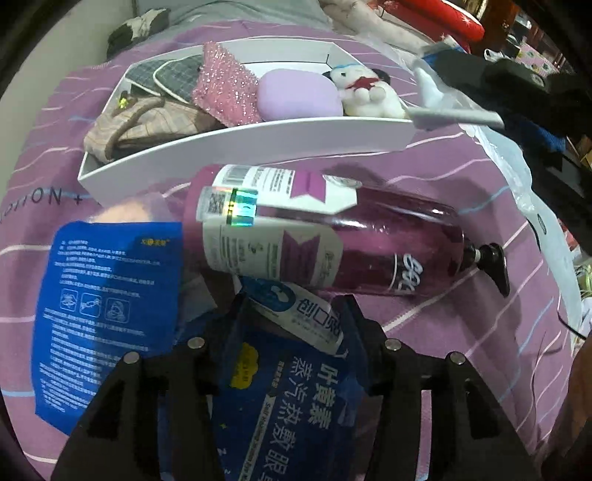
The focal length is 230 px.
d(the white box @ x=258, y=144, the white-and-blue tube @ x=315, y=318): 106 millimetres
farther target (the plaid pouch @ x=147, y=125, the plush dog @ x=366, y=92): the plush dog
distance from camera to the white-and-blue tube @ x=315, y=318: 103 millimetres
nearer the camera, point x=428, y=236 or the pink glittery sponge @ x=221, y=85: point x=428, y=236
